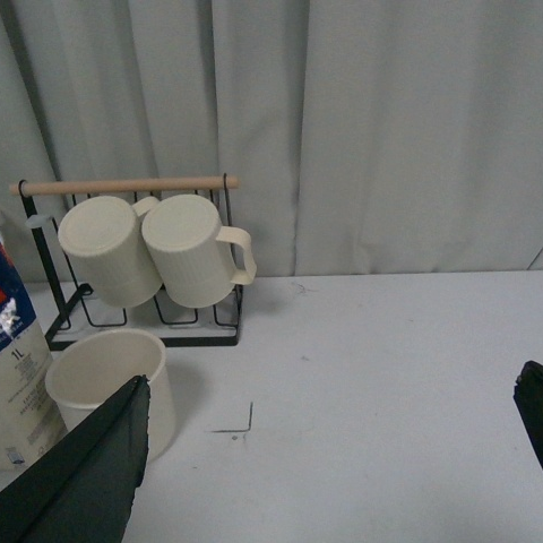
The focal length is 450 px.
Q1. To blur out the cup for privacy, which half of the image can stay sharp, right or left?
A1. right

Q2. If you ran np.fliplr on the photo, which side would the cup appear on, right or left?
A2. right

